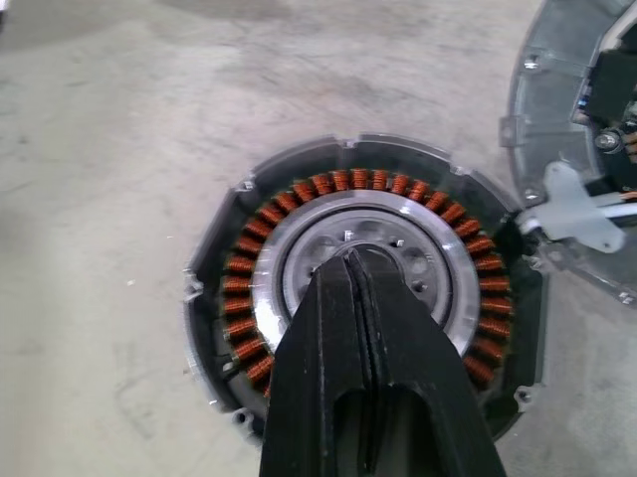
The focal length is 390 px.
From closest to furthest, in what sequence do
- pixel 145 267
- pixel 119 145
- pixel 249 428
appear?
1. pixel 249 428
2. pixel 145 267
3. pixel 119 145

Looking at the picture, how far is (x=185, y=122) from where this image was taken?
155 millimetres

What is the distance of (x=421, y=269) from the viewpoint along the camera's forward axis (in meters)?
0.106

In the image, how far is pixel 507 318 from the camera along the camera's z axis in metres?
0.100

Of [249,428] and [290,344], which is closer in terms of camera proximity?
[290,344]

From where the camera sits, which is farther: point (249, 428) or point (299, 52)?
point (299, 52)

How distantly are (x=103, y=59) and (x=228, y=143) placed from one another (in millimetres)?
81

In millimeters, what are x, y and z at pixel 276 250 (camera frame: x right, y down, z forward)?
(-10, 4, 108)

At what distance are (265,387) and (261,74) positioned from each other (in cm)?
12.7

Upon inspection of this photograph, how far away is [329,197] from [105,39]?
146mm

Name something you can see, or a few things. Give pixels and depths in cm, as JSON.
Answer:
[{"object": "motor housing", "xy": [424, 256], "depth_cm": 10.8}]

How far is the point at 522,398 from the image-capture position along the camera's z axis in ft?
0.286

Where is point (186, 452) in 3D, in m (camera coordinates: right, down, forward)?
(-0.033, 0.056, 0.101)

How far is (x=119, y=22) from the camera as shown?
0.187 meters

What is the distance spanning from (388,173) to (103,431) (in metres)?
0.109

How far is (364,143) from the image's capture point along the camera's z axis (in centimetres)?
12.3

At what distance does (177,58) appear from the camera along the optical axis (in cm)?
17.3

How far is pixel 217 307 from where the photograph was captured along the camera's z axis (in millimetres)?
106
